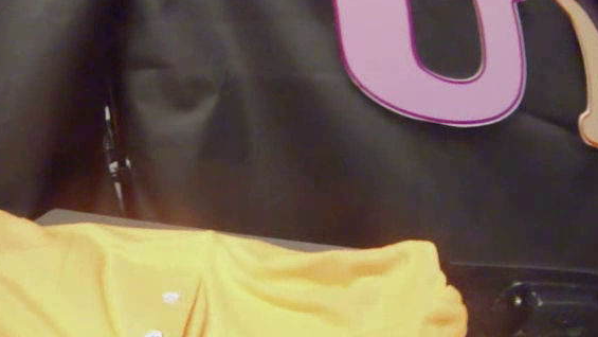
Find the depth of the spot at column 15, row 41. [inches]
~10.8 in
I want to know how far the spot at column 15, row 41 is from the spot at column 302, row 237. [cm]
~54.9 cm
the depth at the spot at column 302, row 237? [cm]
~59.9 cm
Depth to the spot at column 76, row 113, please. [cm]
~39.0 cm
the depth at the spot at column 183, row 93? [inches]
~19.4 in
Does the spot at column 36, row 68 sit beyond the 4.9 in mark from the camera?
Yes
